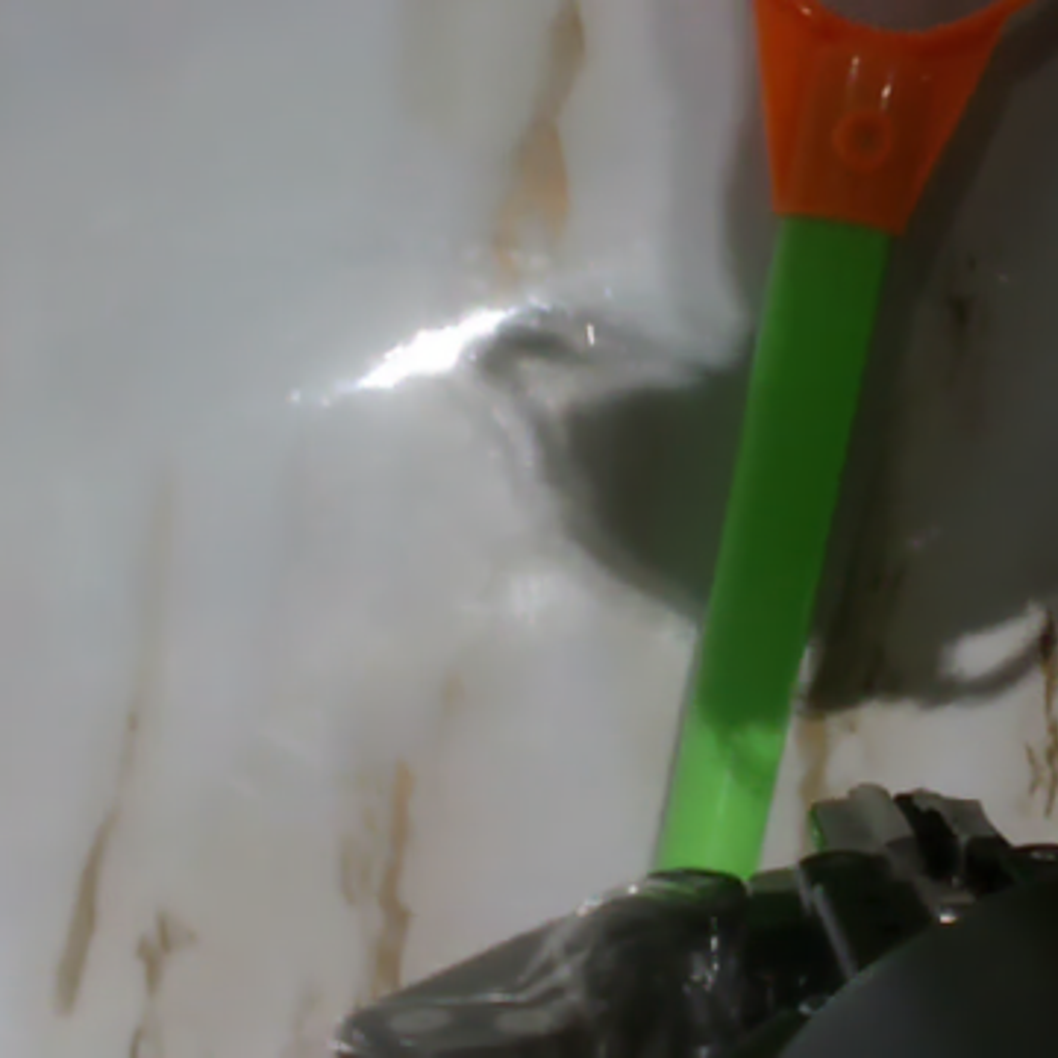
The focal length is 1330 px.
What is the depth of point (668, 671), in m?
0.267
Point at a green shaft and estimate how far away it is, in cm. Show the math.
Pixel: (833, 254)
Edges: (723, 540), (821, 559)
Span in the image = √((821 − 723)² + (559 − 540)²) = 100 px
Physical span ≈ 1.8 cm
Depth = focal length × physical span / span in the image = 1330 × 1.8 / 100 = 23.9 cm
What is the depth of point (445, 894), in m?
0.279
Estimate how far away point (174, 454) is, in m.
0.249
